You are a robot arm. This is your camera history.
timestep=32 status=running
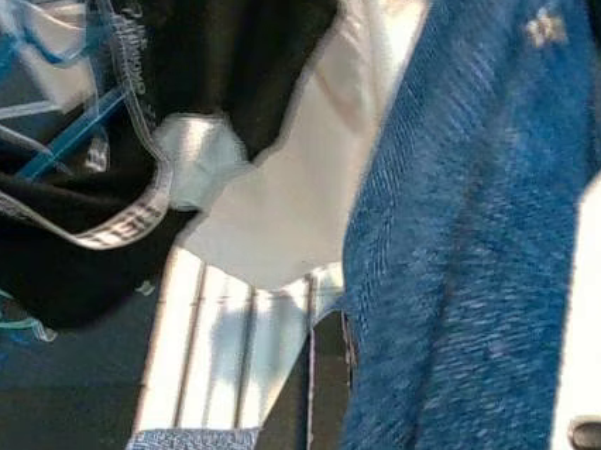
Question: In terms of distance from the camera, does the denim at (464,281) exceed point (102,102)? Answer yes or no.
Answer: No

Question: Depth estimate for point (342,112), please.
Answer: Approx. 60.7 cm

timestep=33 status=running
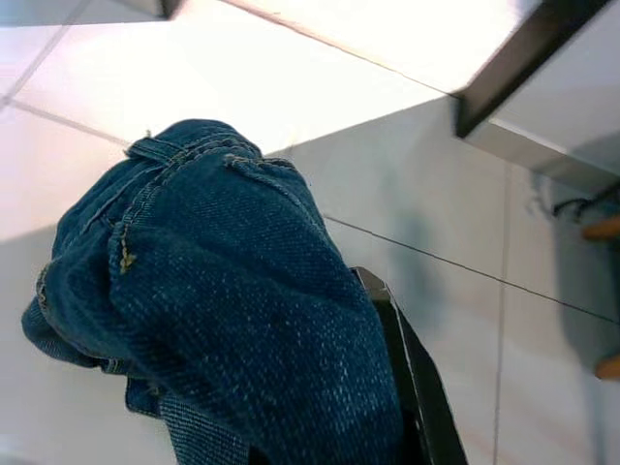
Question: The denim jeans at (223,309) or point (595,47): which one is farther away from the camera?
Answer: Point (595,47)

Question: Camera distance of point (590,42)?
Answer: Approx. 78.3 cm

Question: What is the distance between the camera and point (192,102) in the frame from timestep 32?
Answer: Approx. 48.9 cm

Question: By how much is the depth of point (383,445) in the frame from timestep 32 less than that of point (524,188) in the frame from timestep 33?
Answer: 96.9 cm

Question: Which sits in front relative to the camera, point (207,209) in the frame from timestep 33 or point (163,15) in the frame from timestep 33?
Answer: Point (207,209) in the frame from timestep 33

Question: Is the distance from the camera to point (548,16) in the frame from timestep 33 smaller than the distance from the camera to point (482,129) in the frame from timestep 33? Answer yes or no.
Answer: Yes

